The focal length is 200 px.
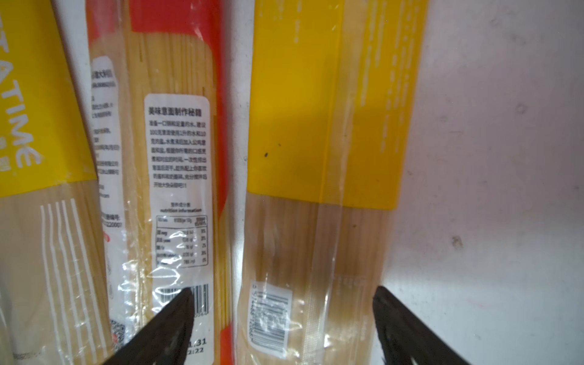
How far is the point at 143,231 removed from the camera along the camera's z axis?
12.0 centimetres

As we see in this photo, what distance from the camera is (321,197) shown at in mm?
99

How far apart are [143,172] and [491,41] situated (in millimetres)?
191

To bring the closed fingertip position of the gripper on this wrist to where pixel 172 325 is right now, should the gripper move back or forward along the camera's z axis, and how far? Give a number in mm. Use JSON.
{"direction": "back", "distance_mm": 19}

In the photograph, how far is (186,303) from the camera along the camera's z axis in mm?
86

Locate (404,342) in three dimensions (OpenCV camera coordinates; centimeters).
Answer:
(4.4, 5.3, 7.2)

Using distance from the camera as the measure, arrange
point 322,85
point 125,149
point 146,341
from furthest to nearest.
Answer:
1. point 125,149
2. point 322,85
3. point 146,341

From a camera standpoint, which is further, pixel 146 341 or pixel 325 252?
pixel 325 252

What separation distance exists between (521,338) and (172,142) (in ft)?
0.717

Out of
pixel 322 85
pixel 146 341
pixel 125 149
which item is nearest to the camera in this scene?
pixel 146 341

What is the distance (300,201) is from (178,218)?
0.234ft

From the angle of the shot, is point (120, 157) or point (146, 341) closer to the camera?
point (146, 341)

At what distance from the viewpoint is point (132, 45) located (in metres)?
0.106

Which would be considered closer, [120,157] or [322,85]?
[322,85]

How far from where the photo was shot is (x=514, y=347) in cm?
11.5

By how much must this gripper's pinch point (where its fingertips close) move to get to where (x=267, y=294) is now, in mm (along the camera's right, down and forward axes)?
(-6, 8, 18)

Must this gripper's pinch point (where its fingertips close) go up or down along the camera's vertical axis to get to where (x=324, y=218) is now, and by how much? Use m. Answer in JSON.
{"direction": "up", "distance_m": 0.033}

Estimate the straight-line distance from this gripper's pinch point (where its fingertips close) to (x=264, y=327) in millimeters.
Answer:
33

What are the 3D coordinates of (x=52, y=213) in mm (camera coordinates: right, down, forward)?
(-156, 21, 140)

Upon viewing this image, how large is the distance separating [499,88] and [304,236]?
0.119 meters

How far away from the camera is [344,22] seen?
0.090 m

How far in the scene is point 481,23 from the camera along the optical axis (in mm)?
100

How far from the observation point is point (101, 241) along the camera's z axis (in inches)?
5.90

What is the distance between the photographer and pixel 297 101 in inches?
3.87

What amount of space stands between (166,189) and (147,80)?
55 mm

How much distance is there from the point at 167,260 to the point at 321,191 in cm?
9.7

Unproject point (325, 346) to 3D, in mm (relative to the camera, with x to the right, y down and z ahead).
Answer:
(24, 82, 108)
